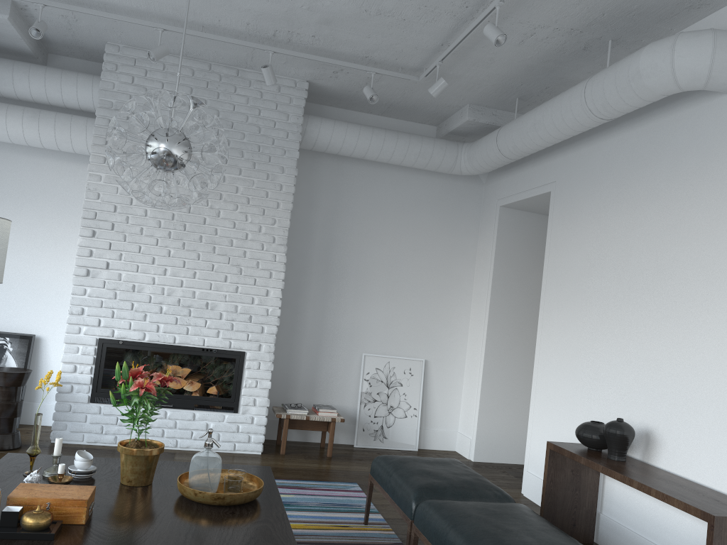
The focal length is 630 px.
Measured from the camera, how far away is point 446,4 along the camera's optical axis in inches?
152

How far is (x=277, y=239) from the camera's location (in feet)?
17.6

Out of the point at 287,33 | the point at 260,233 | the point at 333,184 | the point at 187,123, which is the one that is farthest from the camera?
the point at 333,184

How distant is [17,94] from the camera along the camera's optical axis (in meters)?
5.09

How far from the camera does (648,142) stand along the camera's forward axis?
402cm

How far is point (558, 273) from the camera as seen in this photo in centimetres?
488

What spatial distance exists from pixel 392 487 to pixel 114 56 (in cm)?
400

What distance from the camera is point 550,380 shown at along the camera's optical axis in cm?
480

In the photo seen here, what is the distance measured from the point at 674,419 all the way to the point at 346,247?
3.39 m

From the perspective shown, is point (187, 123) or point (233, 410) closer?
point (187, 123)

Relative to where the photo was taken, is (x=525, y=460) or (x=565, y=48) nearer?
(x=565, y=48)

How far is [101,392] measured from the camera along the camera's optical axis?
16.4 feet

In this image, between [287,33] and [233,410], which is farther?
[233,410]

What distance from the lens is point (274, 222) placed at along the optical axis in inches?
211

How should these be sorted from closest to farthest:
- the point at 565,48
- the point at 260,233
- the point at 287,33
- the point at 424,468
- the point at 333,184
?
the point at 424,468 → the point at 565,48 → the point at 287,33 → the point at 260,233 → the point at 333,184

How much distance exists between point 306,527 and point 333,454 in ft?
6.29

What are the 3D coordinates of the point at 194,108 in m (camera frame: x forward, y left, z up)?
(2.89, 0.78, 0.75)

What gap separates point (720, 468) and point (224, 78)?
14.7ft

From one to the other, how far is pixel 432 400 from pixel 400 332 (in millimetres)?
762

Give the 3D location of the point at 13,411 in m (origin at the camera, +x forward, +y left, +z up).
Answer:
(4.59, 2.56, -1.01)

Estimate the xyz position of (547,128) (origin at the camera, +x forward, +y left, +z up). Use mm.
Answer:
(4504, -1318, 1033)

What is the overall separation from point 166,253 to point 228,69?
64.1 inches

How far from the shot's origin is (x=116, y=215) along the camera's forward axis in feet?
16.6
